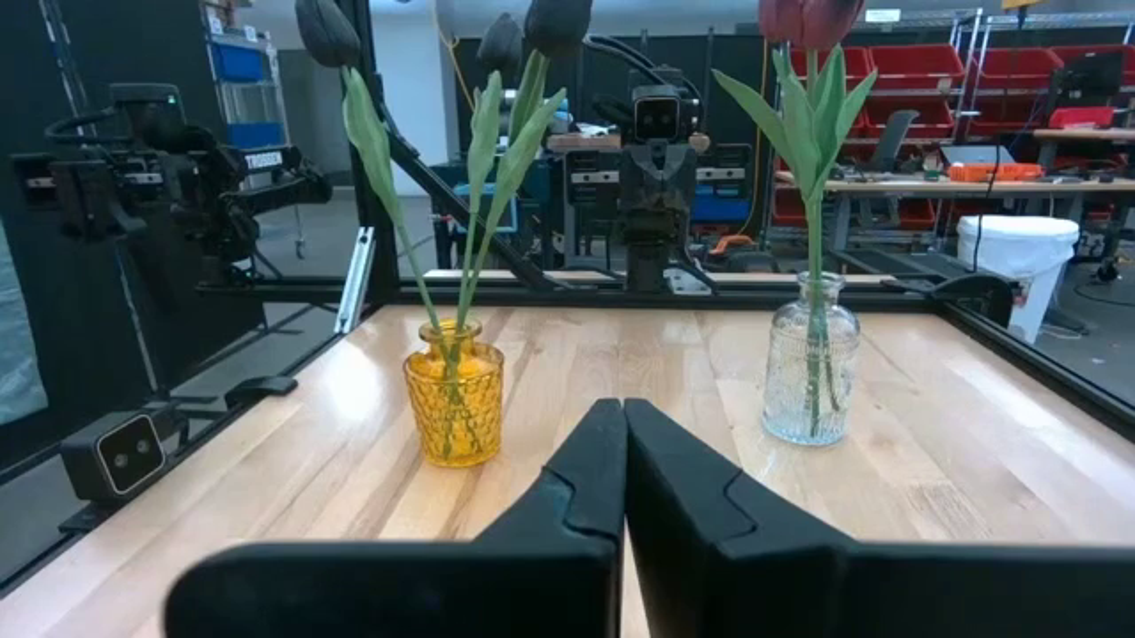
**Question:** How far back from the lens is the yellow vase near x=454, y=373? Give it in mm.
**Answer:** ~403mm.

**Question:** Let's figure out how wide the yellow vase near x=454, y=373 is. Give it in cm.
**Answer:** ~6.4cm.

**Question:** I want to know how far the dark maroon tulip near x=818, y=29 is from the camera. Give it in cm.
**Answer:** ~35.6cm.

